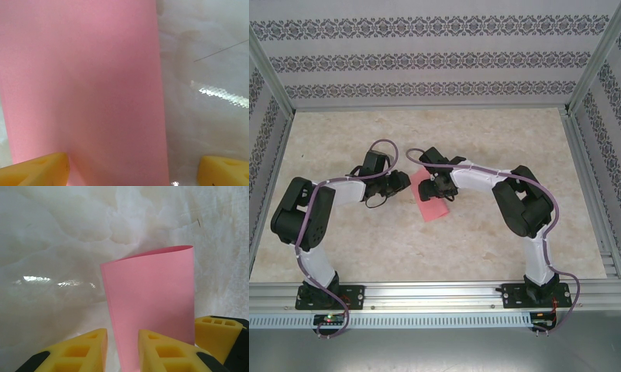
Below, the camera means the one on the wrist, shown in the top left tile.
the point at (209,17) distance from lens: 7.2 centimetres
the point at (70,67) distance to camera: 8.5 centimetres
the paper at (82,70) distance from viewpoint: 8.5 centimetres
